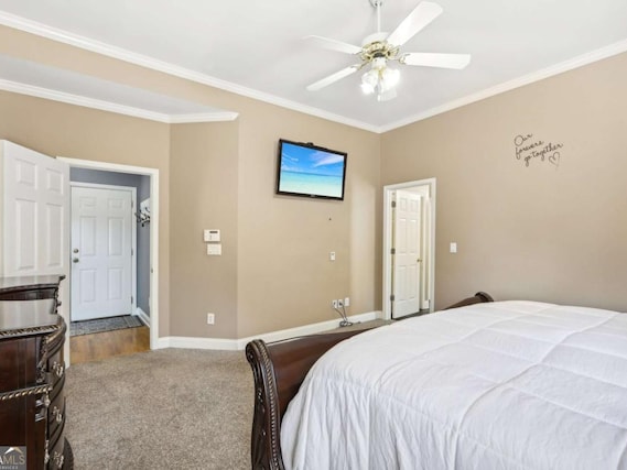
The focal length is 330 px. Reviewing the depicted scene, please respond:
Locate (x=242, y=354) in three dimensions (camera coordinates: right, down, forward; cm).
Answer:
(-75, 128, 346)

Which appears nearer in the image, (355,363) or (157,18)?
(355,363)

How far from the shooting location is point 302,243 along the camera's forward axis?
4.11 metres

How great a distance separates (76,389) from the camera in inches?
104

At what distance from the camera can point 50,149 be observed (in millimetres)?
3041

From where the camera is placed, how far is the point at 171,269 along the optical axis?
144 inches

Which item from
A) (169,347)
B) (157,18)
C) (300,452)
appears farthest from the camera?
(169,347)

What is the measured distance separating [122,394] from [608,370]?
3018mm

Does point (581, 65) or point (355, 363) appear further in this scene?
point (581, 65)

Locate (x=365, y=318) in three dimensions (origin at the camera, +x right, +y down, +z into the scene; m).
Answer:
(0.74, 1.21, 4.72)

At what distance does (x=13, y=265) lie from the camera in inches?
96.5

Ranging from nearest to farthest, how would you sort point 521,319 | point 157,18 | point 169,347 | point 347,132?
point 521,319 < point 157,18 < point 169,347 < point 347,132

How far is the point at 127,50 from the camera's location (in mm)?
2810

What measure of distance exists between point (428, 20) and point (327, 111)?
2.46 m

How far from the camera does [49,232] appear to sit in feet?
9.28

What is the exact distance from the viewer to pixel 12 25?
7.90ft

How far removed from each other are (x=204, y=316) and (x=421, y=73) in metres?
3.41

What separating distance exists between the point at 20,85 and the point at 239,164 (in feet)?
6.59

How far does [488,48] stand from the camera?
279 cm

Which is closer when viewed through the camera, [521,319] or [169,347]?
[521,319]

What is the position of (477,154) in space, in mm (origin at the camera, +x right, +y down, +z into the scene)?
(1830, -898, 3666)

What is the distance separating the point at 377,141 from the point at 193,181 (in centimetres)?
268

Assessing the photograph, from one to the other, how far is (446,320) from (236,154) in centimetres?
276
